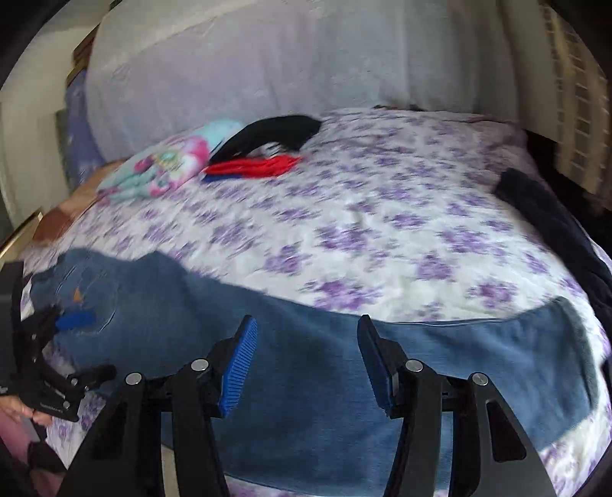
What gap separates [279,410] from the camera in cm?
11.6

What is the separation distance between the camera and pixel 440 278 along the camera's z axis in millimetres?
207

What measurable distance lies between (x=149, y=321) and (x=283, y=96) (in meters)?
0.776

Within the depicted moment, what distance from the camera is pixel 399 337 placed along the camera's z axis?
0.156m

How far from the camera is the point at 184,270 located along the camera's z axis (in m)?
0.219

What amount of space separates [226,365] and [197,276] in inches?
6.40

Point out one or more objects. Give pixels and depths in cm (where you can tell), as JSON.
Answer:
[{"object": "jeans", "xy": [306, 344], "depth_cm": 14.8}, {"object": "dark navy garment", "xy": [554, 226]}]

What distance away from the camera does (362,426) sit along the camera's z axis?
0.344 ft

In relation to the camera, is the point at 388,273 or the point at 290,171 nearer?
the point at 388,273

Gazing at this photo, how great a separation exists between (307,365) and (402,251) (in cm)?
17.1

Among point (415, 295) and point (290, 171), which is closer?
point (415, 295)

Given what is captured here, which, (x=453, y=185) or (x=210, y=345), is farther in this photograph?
(x=453, y=185)

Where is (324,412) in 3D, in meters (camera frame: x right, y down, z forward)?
(0.010, 0.086, 0.113)

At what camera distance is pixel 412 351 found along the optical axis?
5.79 inches

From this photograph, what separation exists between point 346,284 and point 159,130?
1.043m

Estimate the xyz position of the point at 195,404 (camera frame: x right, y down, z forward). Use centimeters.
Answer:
(-3.2, 4.1, 5.3)

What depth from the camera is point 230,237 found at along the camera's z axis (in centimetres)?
30.7

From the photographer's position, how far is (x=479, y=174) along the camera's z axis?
43.6 cm
